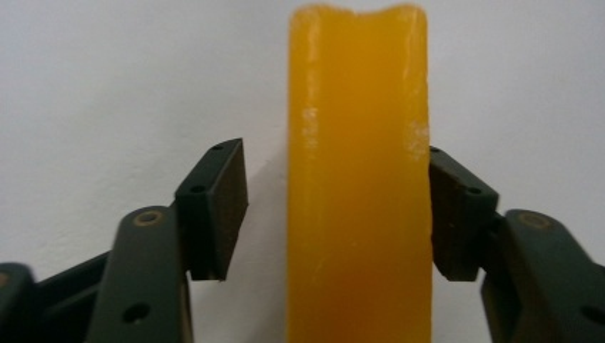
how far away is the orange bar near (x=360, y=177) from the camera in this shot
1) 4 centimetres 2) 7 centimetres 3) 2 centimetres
2)
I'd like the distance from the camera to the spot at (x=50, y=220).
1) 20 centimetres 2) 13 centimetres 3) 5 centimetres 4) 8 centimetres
2)
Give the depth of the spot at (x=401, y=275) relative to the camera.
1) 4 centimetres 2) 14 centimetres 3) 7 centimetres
3)
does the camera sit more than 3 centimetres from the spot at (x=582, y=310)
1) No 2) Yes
2)
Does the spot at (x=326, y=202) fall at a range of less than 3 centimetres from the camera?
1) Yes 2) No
2)
